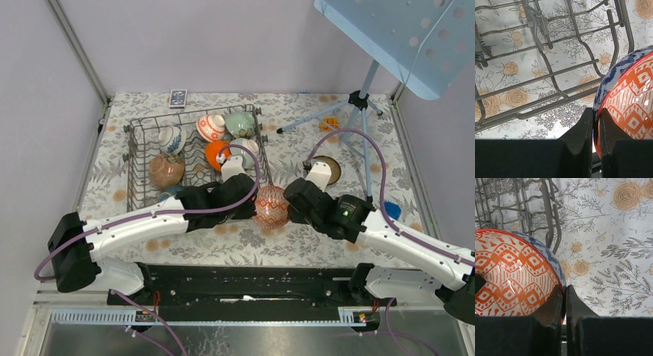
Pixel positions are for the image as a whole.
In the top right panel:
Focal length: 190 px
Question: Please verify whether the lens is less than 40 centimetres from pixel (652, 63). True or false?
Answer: true

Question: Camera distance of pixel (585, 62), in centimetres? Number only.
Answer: 29.1

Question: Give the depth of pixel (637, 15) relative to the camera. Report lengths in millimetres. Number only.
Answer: 299

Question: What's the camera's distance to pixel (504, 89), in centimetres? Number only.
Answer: 27.2

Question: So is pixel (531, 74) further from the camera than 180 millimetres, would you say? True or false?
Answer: true

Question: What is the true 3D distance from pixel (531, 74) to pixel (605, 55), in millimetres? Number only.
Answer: 116

